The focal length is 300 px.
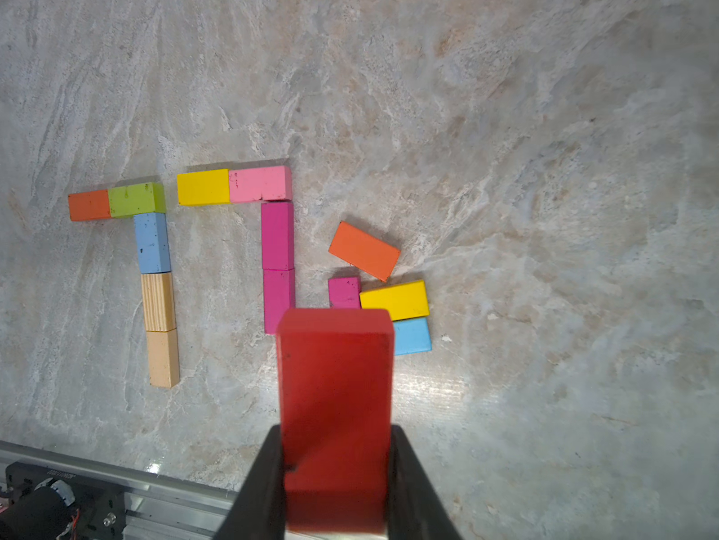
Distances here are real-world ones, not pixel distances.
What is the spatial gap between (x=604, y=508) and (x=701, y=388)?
0.399 feet

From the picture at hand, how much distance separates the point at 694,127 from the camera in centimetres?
24.5

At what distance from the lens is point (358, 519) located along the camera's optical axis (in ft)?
0.276

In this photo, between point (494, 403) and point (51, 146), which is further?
point (51, 146)

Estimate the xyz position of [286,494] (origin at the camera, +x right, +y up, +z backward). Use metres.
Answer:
(-0.020, -0.057, -0.081)

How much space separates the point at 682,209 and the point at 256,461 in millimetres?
340

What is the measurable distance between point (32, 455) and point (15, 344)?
0.476 ft

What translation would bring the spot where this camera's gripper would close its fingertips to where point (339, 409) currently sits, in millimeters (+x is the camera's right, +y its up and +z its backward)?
(-1, 18, 19)

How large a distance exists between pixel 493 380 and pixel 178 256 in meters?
0.346

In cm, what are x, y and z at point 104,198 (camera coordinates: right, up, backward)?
(-28.8, 7.5, -32.5)

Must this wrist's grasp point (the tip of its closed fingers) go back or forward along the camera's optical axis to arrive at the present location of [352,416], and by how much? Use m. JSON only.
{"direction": "back", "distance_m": 0.019}

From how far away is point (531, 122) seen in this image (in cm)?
26.3

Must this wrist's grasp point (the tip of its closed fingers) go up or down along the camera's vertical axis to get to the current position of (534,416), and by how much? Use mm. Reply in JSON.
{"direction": "down", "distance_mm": 71}

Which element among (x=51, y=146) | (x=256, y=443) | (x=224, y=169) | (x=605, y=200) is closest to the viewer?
(x=605, y=200)

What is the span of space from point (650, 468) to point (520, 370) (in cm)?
12.3

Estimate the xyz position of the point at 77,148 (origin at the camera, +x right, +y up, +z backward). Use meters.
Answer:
(-0.338, 0.136, -0.345)

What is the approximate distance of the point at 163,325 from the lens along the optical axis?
0.322 meters

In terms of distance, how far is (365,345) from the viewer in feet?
0.236

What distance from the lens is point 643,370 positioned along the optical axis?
0.261 m

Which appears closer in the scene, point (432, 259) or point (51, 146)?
point (432, 259)

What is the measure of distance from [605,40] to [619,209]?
0.410 ft

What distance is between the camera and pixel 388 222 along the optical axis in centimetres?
28.7

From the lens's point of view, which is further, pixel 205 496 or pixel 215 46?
pixel 205 496

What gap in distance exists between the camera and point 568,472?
10.83 inches

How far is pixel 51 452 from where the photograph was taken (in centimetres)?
38.8

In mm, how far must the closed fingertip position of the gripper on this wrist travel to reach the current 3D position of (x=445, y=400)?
221

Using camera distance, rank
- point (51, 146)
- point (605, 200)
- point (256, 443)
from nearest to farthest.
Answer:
point (605, 200) → point (256, 443) → point (51, 146)
